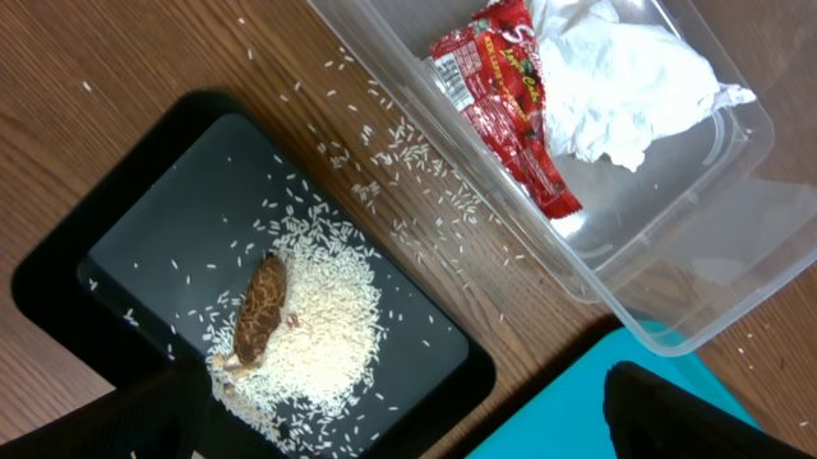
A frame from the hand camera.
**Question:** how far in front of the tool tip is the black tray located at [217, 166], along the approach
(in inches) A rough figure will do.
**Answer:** Approx. 8 in.

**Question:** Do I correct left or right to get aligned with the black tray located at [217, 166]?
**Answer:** Left for the black tray located at [217, 166].

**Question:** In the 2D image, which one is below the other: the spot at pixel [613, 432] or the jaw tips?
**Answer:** The spot at pixel [613, 432] appears below the jaw tips in the 2D image.

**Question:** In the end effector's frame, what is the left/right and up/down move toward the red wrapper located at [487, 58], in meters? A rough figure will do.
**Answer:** Move 0.05 m to the right and 0.06 m up.

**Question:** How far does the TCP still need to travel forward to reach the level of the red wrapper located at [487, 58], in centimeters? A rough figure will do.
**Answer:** Roughly 19 cm.

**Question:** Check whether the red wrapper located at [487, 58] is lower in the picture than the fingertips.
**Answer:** No.

